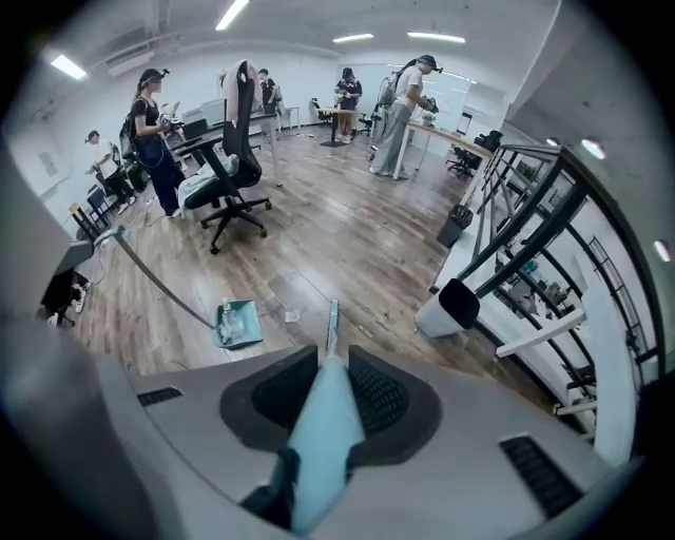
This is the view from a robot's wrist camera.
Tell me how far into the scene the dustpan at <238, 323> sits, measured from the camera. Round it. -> Approx. 30 inches
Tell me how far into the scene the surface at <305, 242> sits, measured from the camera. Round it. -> Approx. 44 inches
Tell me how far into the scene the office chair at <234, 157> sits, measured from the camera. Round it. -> Approx. 31 inches
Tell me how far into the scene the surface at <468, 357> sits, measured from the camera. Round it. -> Approx. 28 inches
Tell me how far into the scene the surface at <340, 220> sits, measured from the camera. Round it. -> Approx. 51 inches
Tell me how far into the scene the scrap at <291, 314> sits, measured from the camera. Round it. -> Approx. 32 inches
